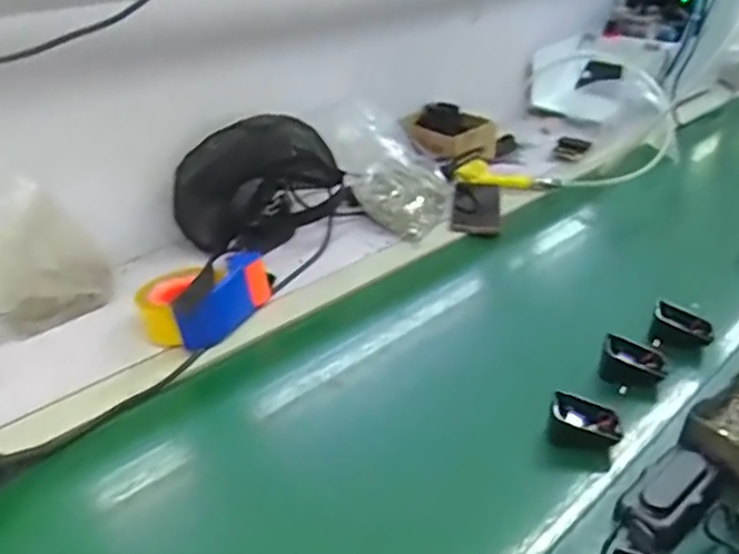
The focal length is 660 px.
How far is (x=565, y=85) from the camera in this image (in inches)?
67.68

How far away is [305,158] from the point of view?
3.227ft

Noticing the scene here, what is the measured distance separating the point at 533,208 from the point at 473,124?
23.5cm

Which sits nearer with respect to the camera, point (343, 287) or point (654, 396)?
point (654, 396)

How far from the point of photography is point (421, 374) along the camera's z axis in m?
0.81

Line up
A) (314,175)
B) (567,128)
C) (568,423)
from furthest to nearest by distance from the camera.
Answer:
(567,128)
(314,175)
(568,423)

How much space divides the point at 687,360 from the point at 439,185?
444 millimetres

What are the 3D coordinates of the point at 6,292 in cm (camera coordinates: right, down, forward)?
(-42.4, 1.8, 76.7)

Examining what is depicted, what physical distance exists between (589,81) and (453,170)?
0.60 m

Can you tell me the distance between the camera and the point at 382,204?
101.0 cm

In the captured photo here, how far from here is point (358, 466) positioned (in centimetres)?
87.1

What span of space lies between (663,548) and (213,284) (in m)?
0.53

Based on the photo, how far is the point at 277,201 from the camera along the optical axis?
105.8 centimetres

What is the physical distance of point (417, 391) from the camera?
0.83m

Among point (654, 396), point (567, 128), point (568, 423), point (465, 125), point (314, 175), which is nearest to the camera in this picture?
point (568, 423)

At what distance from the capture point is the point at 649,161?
1.29m

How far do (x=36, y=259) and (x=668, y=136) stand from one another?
1.10m

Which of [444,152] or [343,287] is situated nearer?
[343,287]

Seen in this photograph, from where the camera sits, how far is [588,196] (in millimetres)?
1138

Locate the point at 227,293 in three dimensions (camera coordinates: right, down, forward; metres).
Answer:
(-0.169, 0.019, 0.780)

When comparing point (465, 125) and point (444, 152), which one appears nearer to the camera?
point (444, 152)

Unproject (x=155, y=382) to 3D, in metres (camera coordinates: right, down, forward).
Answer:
(-0.244, 0.120, 0.747)

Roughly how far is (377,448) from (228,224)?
0.37 meters
